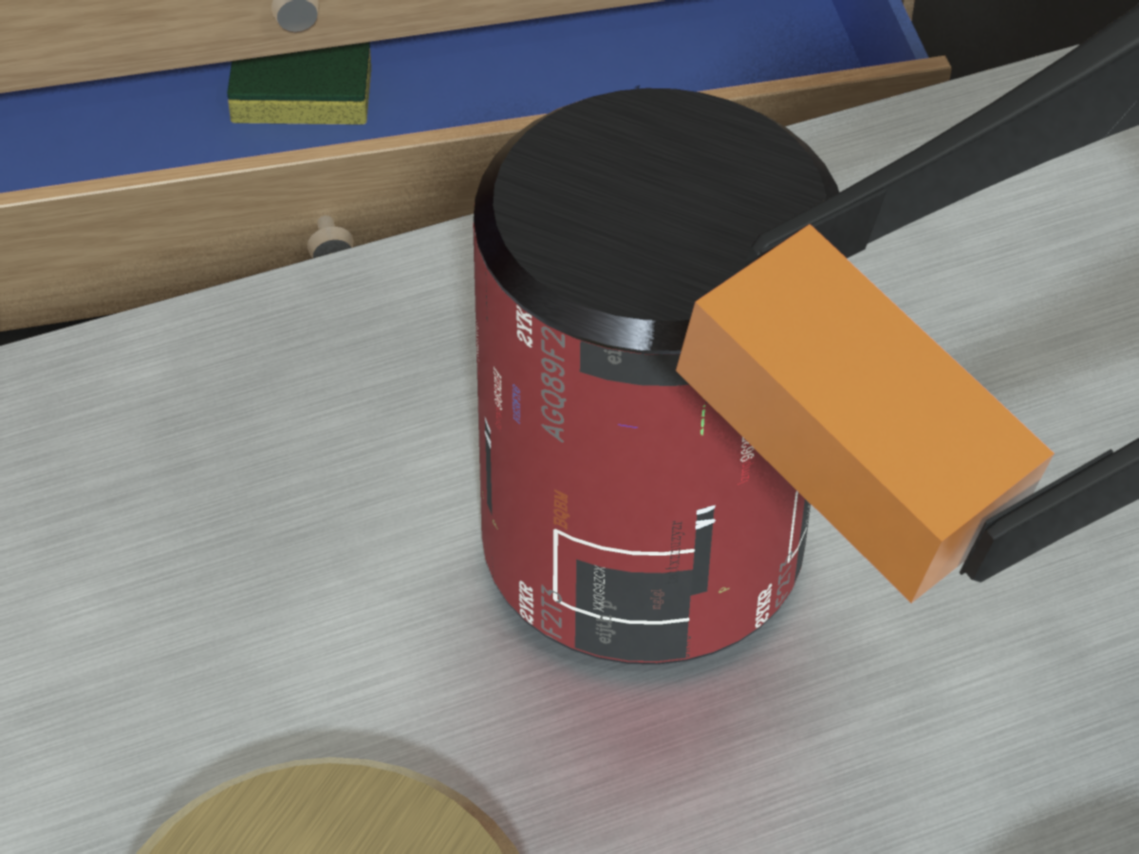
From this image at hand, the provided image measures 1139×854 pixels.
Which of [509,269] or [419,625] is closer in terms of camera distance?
[509,269]

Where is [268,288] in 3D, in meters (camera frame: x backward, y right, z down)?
(-0.633, -0.076, -0.035)

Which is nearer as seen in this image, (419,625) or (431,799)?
(431,799)

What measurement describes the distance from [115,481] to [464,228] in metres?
0.12

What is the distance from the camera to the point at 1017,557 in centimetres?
39.1

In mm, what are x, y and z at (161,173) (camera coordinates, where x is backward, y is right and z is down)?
(-1471, -238, -148)

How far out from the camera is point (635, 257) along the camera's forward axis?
0.49m

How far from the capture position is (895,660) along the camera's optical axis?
0.56 metres

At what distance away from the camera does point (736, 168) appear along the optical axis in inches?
19.84

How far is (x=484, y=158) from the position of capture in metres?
1.51

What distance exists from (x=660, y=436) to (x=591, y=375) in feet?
0.07

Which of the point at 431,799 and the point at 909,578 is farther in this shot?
the point at 431,799

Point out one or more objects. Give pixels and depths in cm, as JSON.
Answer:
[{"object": "block", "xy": [859, 410], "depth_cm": 38.5}]

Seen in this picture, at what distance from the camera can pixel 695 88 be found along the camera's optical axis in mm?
1674

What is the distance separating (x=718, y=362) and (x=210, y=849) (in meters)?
0.16

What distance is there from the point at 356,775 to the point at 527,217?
4.53 inches

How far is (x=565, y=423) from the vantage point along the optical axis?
0.50m

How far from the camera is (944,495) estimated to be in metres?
0.38
